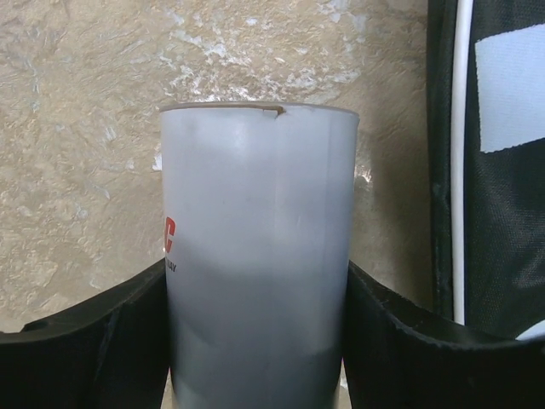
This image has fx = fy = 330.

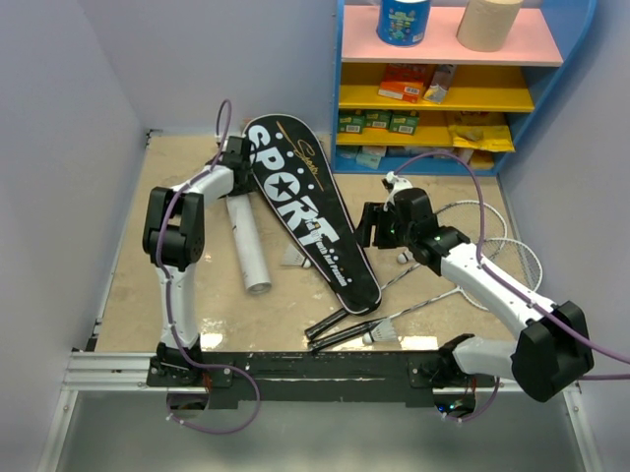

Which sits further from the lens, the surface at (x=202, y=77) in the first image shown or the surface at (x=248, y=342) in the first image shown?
The surface at (x=202, y=77) in the first image shown.
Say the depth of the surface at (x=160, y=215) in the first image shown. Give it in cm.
15.6 cm.
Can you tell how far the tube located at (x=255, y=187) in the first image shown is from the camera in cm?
7.8 cm.
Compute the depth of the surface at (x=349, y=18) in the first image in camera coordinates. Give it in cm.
13.6 cm.
